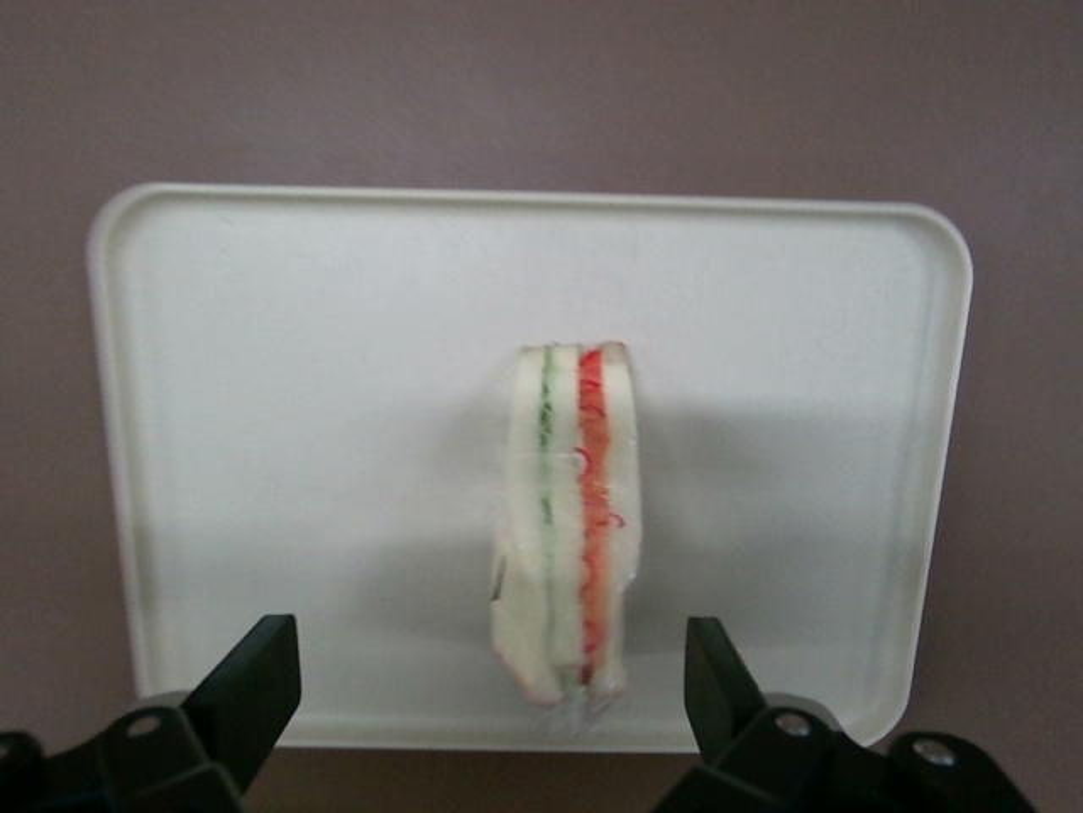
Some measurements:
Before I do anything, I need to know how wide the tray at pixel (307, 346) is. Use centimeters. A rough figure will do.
27
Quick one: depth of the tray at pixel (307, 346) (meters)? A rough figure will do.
0.29
